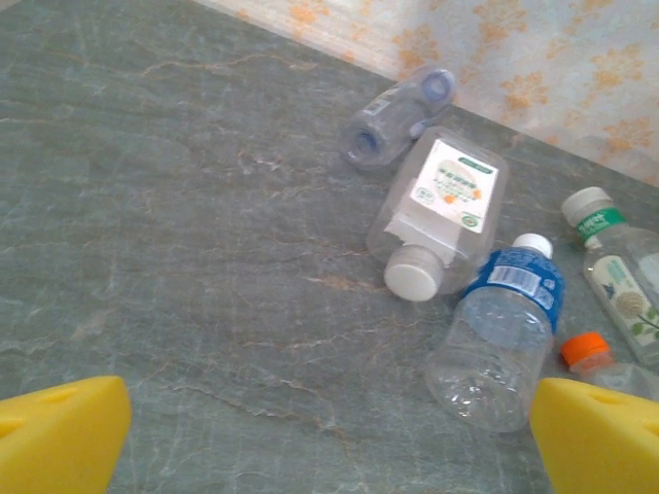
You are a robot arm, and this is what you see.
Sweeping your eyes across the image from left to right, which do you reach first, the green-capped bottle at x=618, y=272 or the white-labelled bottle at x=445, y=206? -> The white-labelled bottle
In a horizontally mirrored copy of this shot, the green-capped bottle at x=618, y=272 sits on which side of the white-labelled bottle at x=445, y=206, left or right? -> Left
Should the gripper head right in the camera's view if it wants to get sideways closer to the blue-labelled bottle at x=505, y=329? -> Yes
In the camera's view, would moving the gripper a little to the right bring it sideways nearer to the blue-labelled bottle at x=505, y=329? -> Yes
